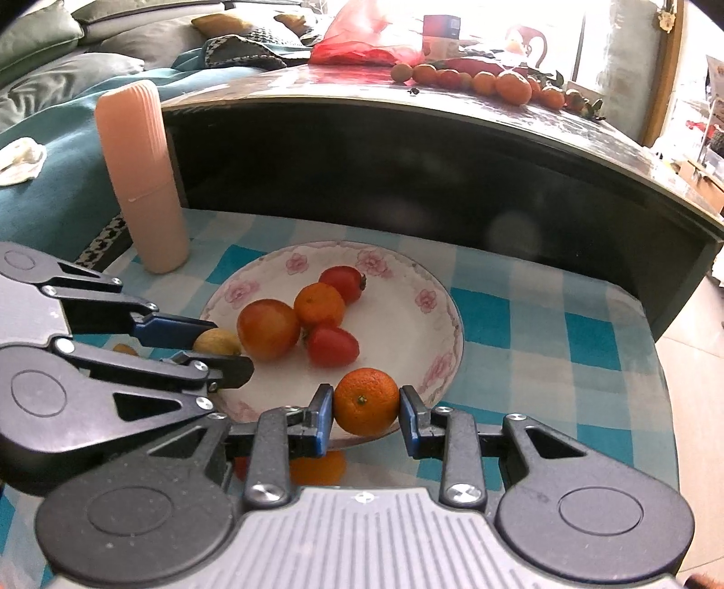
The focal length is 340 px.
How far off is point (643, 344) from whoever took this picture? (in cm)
It's about 23.7 cm away.
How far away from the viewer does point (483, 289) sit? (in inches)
About 11.1 in.
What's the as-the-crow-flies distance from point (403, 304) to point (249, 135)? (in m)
Looks like 0.215 m.
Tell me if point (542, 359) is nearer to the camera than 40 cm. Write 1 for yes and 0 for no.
1
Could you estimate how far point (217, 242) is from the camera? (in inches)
Close to 12.7 in.
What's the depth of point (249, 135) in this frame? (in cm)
Point (249, 135) sits about 27.5 cm away.
